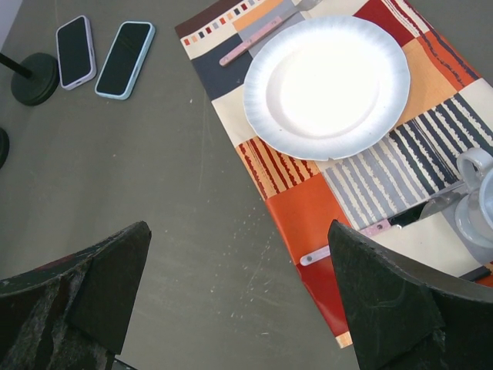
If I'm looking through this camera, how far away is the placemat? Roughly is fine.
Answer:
Estimated at 39 cm.
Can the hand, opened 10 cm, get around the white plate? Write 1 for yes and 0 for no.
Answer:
0
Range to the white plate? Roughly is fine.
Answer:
Estimated at 41 cm.
